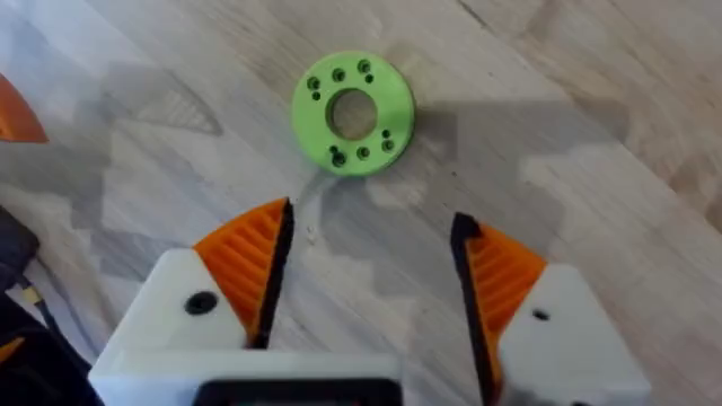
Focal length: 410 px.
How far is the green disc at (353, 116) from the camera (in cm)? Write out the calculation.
Physical size ≈ 8.5 cm
Edges: (353, 52), (353, 175)
Apparent size = 175 - 52 = 123 px
Distance from the camera = focal length · physical size / apparent size = 410 · 8.5 / 123 = 28.3 cm
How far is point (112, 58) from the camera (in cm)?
32.7
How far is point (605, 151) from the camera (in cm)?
29.4
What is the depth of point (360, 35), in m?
0.30
